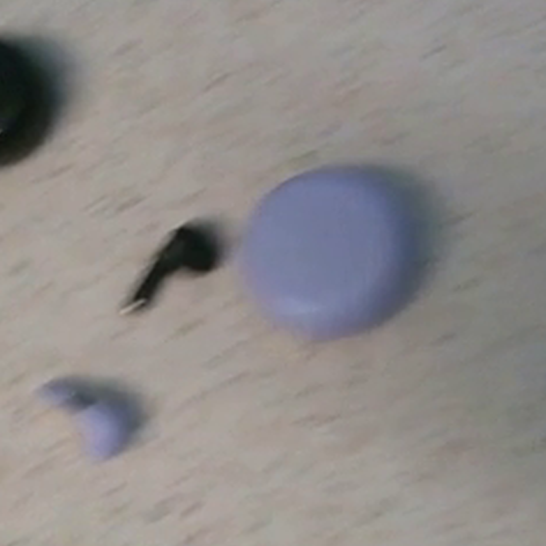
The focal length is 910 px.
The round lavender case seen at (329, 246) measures 50 mm across.
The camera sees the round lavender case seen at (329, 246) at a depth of 248 mm.
